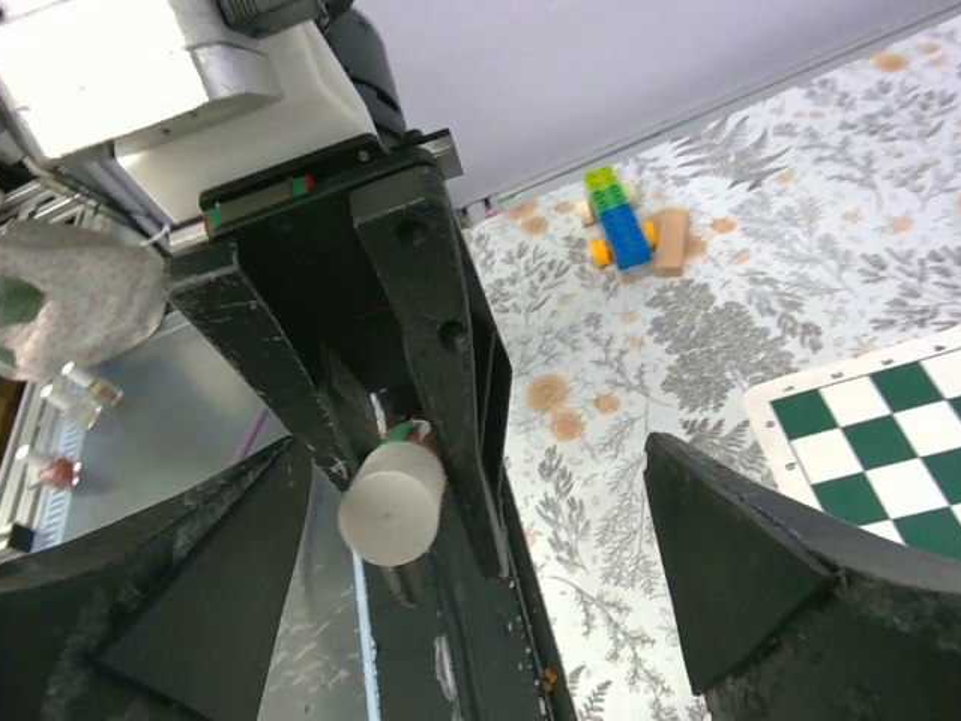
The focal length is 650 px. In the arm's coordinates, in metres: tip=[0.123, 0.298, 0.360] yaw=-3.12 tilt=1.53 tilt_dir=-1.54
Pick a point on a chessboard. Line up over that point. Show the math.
Chessboard: at (934, 439)
Going straight down, the gripper lands at: (666, 712)
Gap right in the image: about 0.212 m
Gap up in the image: about 0.158 m
Image right, in the arm's axes = (cos(yaw), sin(yaw)) = (cos(-3.12), sin(-3.12)) = (-1.000, -0.022)
Image up, in the arm's axes = (-sin(yaw), cos(yaw)) = (0.022, -1.000)
Move = gap right * image right + gap up * image up = 0.212 * (-1.000, -0.022) + 0.158 * (0.022, -1.000) = (-0.209, -0.163) m
New position = tip + move = (0.123, 0.298) + (-0.209, -0.163) = (-0.086, 0.135) m
Length of the move = sqrt((-0.209)^2 + (-0.163)^2) = 0.265 m
Lined up before moving (within 0.02 m)? 0.265 >= 0.02, so no
